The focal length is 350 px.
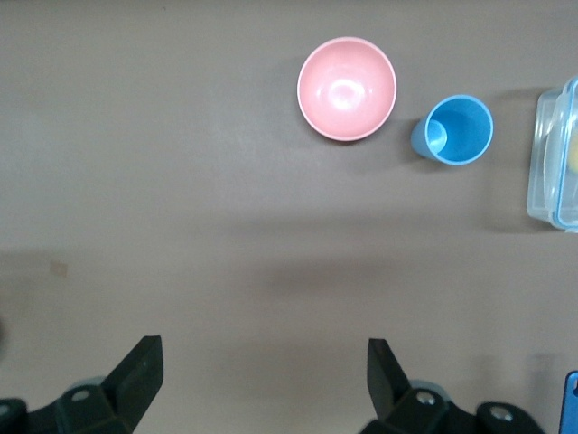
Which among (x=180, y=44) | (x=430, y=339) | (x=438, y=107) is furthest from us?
(x=430, y=339)

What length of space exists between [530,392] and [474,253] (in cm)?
26.0

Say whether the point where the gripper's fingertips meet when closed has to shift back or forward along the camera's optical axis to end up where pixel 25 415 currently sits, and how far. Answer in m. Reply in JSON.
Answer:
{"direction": "back", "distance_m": 0.059}

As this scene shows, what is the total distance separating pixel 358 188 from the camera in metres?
0.544

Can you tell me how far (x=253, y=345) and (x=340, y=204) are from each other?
0.902 feet

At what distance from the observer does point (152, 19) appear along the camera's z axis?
0.523 m

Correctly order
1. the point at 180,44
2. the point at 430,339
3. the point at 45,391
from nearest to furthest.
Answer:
1. the point at 180,44
2. the point at 430,339
3. the point at 45,391

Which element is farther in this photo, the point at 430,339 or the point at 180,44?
the point at 430,339

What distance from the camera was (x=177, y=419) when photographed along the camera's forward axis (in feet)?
1.992

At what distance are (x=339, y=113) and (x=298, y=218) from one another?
0.558ft

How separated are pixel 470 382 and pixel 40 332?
73.4 cm

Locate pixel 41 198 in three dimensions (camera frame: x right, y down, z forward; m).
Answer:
(-0.408, -0.033, 0.564)

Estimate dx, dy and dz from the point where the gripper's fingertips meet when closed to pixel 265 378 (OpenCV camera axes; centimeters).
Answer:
(-3.4, 21.1, 42.7)

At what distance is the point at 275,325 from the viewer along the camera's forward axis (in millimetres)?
577

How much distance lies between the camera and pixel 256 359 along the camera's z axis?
1.923 ft

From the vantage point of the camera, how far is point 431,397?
4.05 inches

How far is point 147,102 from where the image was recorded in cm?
53.9

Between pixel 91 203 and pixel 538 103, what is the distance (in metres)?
0.710

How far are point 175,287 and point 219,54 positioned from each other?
37.4cm

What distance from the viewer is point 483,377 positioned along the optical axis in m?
0.576

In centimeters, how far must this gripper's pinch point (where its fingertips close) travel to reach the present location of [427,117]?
37.2

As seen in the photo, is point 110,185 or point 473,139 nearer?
point 473,139

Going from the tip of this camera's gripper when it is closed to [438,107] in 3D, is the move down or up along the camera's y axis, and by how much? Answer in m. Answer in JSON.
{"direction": "up", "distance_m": 0.200}

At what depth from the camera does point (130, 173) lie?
1.816 ft

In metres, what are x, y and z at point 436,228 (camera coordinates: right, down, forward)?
(0.228, 0.016, 0.548)

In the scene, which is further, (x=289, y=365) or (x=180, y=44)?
(x=289, y=365)

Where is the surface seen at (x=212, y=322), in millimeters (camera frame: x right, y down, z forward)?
(-131, 173, 581)
